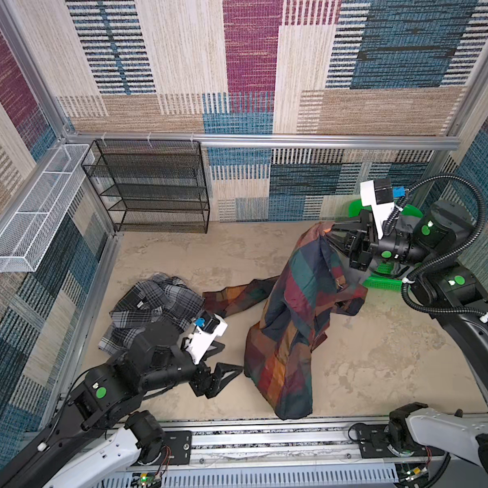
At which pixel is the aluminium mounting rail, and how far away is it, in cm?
(373, 447), 74.2 cm
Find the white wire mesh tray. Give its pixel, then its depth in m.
(23, 244), 0.717 m
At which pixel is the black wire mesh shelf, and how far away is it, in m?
(143, 186), 1.131 m
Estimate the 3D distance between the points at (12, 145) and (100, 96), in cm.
26.8
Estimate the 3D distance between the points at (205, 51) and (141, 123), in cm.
29.2
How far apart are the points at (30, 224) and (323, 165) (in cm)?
89.8
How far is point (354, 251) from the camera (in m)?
0.54
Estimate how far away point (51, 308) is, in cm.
88.3
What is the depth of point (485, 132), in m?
0.85
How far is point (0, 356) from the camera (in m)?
0.71
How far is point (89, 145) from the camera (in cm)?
91.2
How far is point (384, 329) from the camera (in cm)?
95.2
